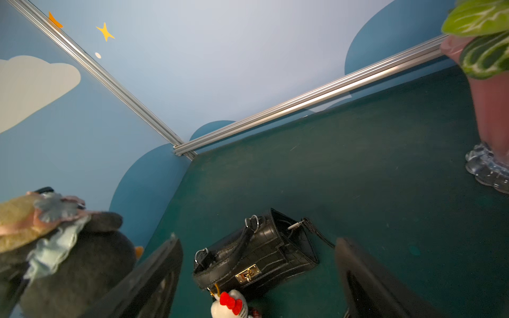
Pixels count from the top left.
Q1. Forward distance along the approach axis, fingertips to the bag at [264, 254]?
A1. 12.7 centimetres

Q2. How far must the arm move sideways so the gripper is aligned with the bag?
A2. right by 1.5 centimetres

